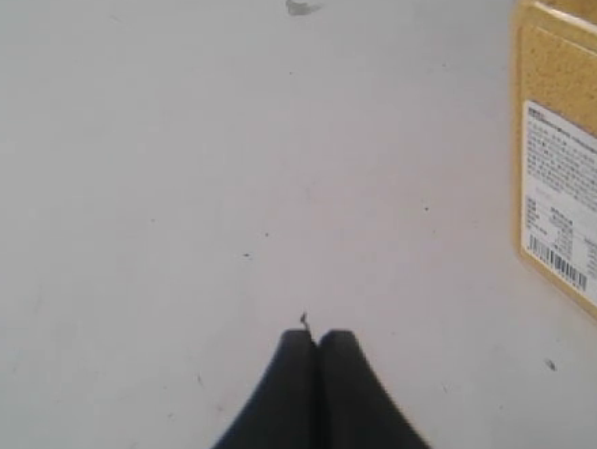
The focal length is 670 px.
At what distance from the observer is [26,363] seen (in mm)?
322

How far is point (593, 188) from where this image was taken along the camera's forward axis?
0.23 m

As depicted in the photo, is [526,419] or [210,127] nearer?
[526,419]

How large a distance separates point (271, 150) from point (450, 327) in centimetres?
17.1

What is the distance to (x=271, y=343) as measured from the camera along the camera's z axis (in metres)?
0.28

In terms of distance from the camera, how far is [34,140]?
0.47m

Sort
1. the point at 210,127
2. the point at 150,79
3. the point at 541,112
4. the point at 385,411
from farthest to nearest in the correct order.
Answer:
1. the point at 150,79
2. the point at 210,127
3. the point at 541,112
4. the point at 385,411

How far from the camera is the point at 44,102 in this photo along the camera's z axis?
509 millimetres

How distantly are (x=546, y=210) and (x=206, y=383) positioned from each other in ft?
0.52

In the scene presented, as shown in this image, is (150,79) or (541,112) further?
(150,79)

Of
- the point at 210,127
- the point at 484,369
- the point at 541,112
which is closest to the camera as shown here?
the point at 541,112

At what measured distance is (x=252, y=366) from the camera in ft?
0.95

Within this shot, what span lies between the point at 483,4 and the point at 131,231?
0.29 metres

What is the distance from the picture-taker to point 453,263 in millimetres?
311

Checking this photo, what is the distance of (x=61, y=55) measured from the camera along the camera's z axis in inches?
22.10

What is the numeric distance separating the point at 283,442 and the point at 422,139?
1.047ft

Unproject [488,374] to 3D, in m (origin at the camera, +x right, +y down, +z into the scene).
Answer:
(0.075, 0.059, 0.264)

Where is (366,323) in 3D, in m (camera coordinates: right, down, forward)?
(0.030, 0.043, 0.296)

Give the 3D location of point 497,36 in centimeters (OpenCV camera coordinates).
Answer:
(13.3, -12.6, 44.2)

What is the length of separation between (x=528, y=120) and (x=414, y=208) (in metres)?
0.10

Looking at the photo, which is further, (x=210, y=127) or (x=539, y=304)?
(x=210, y=127)

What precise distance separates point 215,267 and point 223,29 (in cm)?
26.4

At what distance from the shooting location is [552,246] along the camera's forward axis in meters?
0.27
